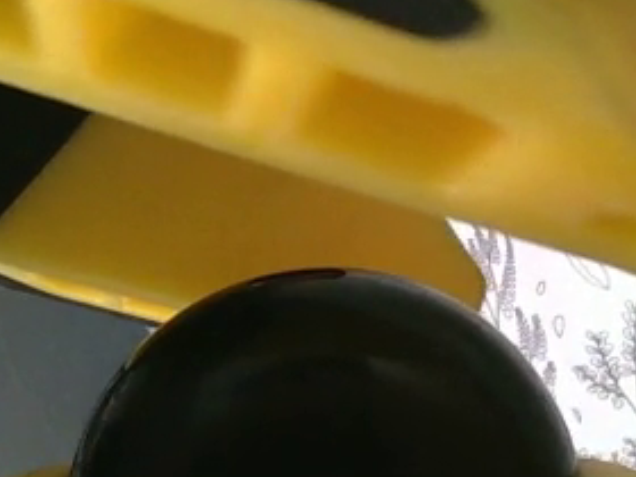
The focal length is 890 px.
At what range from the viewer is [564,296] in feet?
0.936

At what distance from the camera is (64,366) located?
0.467 m

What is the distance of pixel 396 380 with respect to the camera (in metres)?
0.076

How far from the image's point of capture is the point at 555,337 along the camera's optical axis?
0.290m

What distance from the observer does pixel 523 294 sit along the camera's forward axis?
11.60 inches

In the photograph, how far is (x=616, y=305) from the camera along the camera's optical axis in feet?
0.902

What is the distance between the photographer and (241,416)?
75 mm

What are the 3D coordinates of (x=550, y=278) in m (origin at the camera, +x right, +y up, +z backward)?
(0.075, -0.012, -0.287)

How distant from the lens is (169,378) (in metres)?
0.077

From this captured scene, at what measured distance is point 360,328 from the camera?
0.077 metres
